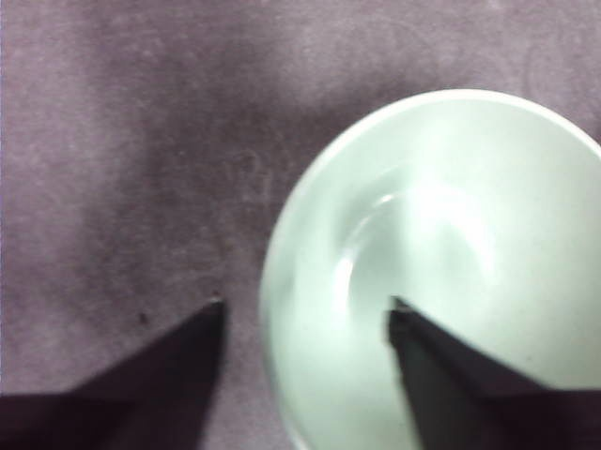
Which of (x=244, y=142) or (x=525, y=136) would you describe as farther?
(x=244, y=142)

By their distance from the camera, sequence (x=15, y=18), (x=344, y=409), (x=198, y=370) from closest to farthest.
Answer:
(x=198, y=370)
(x=344, y=409)
(x=15, y=18)

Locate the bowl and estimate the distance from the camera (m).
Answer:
(441, 207), 0.191 m

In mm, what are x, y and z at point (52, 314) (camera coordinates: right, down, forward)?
(-100, 35, 167)

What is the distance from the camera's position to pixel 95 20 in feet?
0.600

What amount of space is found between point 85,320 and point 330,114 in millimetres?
135

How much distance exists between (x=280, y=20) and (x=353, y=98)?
49mm

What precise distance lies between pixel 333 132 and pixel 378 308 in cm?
8.3

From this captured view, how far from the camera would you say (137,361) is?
9.1cm

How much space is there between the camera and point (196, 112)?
18.6 cm

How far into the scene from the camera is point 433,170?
0.593 ft

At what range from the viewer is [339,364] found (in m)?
0.171

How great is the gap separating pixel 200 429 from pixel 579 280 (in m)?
0.150

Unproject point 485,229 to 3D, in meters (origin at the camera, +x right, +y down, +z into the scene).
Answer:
(0.079, 0.002, 0.190)

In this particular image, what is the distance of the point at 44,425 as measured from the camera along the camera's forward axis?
5.3 cm

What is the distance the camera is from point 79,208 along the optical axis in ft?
0.569

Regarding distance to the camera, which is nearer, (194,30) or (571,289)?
(571,289)

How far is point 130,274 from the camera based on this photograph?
0.571ft
